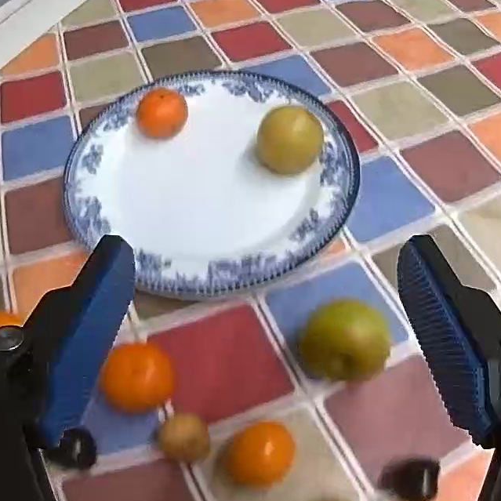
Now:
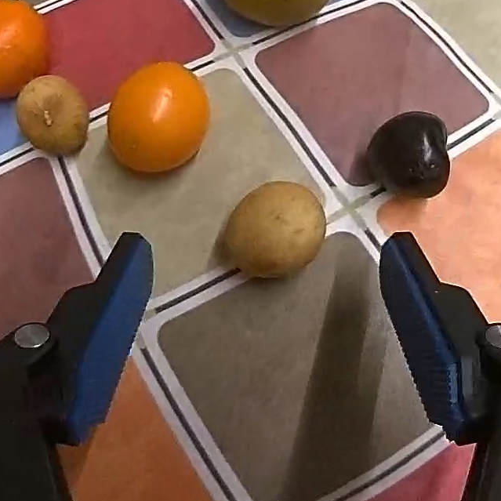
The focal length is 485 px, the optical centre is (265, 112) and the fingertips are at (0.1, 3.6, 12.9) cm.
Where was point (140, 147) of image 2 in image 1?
[250, 471]
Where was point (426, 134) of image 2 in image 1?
[426, 474]
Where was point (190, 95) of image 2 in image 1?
[284, 442]
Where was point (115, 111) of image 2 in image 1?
[235, 448]
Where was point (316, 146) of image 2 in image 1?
[358, 467]
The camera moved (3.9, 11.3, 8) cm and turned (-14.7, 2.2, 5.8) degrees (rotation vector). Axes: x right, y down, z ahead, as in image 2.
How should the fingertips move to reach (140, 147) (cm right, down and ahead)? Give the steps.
Same point in image 1: (250, 471)
Lens distortion: too large to triangulate
Depth by eye ≈ 14.1 cm
Right of the camera = (x − centre x) × depth / focal length = (140 − 265) × 14.1 / 485 = -3.6 cm
Down from the camera = (y − centre y) × depth / focal length = (147 − 112) × 14.1 / 485 = 1.0 cm
Offset = (right, down, depth) − fingertips = (-3.6, 1.0, 14.1) − (0.1, 3.6, 12.9) = (-3.7, -2.6, 1.2) cm
Is that point where the fingertips would close? no
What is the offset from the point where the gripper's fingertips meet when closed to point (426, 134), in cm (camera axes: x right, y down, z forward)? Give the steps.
Same point in image 1: (426, 474)
Lens distortion: too large to triangulate
Depth by eye ≈ 13.9 cm
Right of the camera ≈ 4.8 cm
Down from the camera ≈ 0.7 cm
Offset = (right, down, depth) − fingertips = (4.8, 0.7, 13.9) − (0.1, 3.6, 12.9) = (4.7, -2.9, 1.0) cm
Is that point where the fingertips would close? no
